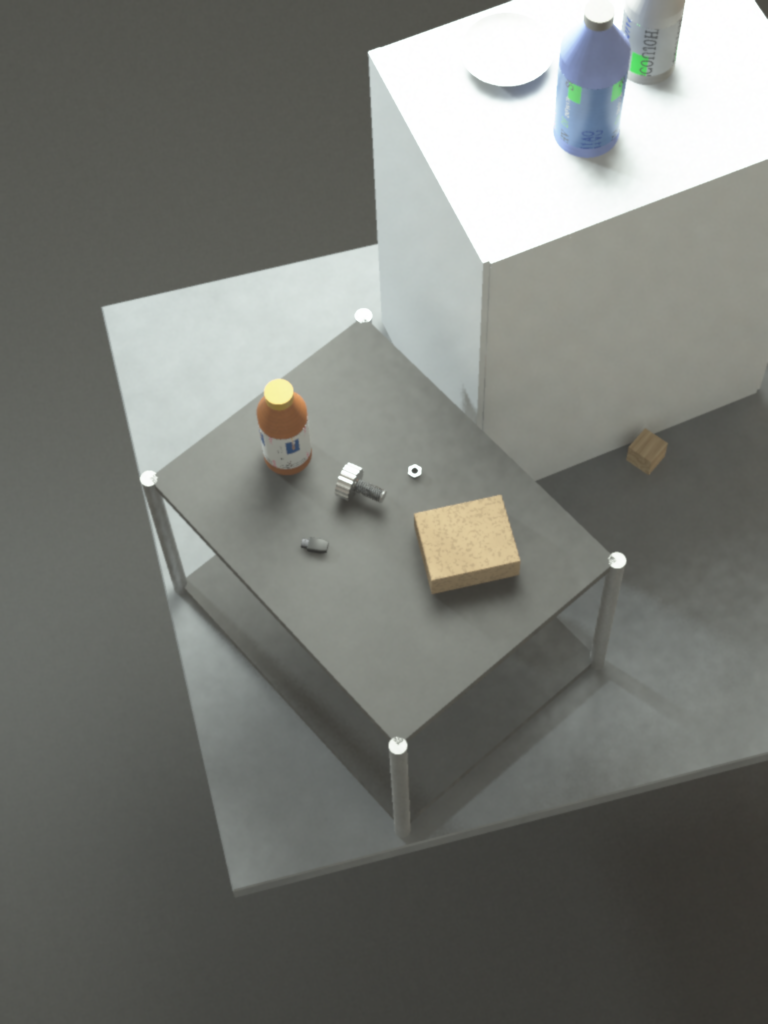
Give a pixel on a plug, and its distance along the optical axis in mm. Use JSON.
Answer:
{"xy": [315, 545], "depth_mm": 2045}

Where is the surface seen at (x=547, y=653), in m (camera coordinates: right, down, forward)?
(0.197, 0.170, 2.293)

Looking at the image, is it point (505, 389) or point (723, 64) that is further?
point (505, 389)

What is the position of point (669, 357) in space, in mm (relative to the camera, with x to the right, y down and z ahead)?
(340, -184, 2269)

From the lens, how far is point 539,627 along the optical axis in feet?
6.597

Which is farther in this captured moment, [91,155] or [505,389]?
[91,155]

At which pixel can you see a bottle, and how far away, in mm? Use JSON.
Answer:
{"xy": [591, 83], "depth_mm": 1863}

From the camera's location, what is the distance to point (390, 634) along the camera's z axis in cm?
200.6

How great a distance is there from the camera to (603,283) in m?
2.048

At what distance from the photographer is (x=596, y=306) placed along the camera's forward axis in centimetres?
208.5

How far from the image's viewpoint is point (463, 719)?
225.9 cm

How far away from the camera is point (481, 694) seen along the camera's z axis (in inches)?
89.46

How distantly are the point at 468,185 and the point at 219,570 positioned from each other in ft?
2.088

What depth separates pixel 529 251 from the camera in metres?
1.928

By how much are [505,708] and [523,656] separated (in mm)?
70

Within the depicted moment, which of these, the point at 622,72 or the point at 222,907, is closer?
the point at 622,72

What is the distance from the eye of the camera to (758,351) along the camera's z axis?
7.733ft

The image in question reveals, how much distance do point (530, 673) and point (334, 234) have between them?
1621 mm

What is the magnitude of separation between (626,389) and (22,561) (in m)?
1.476
